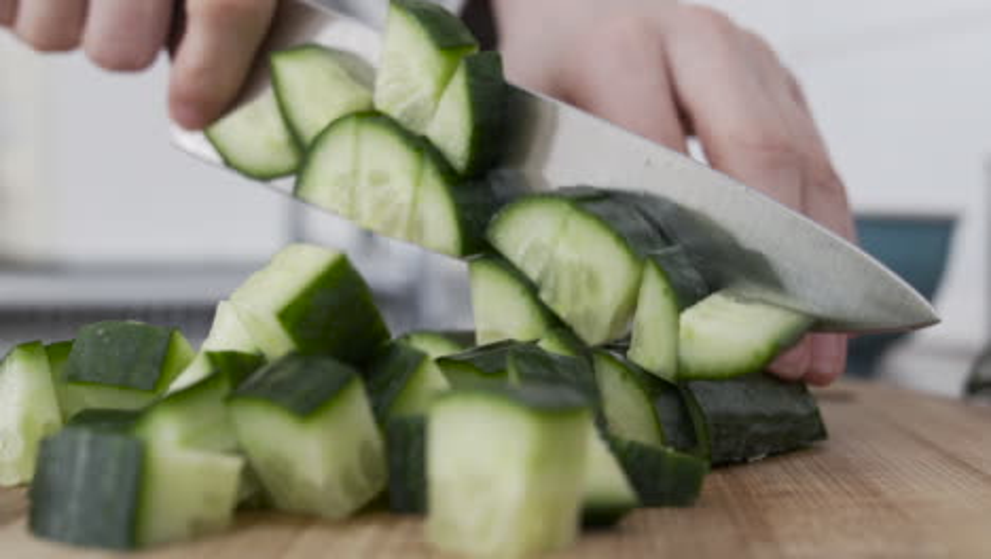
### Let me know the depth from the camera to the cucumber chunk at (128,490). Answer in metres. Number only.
0.284

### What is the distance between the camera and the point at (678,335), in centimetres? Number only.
33.9

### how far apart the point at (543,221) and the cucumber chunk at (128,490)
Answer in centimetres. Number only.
11.1

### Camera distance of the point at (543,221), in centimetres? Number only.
35.0

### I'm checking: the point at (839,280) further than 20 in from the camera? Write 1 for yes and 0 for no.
0

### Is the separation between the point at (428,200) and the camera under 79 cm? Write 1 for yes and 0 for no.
1

